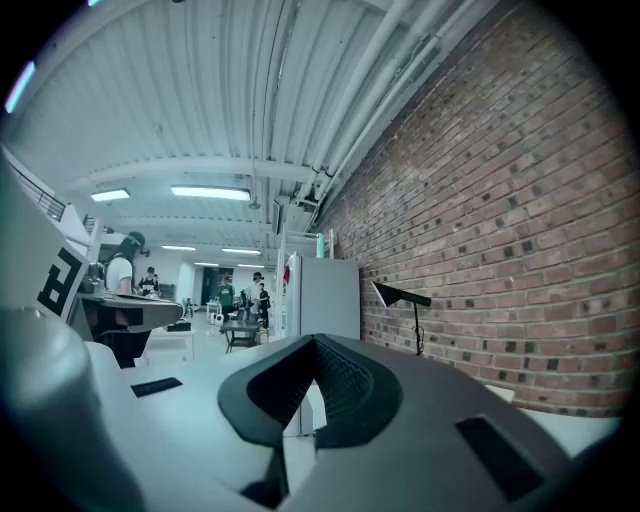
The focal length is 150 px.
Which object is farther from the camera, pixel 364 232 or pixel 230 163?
pixel 230 163

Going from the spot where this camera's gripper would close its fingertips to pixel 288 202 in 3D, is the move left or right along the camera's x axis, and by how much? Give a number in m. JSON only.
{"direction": "left", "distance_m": 0.478}

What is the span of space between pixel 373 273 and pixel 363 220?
50.2 cm

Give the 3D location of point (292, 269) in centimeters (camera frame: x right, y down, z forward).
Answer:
(-19.3, 7.6, 111.1)

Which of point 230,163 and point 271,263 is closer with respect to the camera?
point 230,163

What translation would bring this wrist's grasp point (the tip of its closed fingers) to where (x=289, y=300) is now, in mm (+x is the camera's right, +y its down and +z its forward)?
(-220, 270, 1044)

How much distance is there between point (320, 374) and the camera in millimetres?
93

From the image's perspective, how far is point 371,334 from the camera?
1.07 metres

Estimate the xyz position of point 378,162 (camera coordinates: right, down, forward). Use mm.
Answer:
(516, -833, 1122)

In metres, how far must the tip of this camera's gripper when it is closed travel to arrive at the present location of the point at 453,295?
0.77

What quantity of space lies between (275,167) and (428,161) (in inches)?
66.75

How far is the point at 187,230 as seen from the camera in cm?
317.8

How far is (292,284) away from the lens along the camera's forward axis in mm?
1089

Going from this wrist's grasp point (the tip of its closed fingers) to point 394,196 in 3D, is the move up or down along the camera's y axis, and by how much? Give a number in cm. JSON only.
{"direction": "up", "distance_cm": 49.7}

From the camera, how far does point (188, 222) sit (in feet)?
9.32

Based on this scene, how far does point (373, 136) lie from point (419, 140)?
56.9cm

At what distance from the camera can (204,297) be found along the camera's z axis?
3.68m

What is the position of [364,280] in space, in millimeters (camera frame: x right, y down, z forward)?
(390, 180, 1246)

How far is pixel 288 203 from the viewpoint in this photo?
2336 millimetres

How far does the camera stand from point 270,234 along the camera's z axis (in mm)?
3615

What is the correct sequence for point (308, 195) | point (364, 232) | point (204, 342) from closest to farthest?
point (364, 232) → point (308, 195) → point (204, 342)

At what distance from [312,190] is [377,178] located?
1045 mm

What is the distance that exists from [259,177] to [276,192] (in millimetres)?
409

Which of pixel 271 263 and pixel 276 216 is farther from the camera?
pixel 271 263

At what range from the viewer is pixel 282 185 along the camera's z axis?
7.391ft

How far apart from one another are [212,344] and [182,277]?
2522mm

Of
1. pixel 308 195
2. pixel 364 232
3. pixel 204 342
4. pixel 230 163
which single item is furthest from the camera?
pixel 204 342
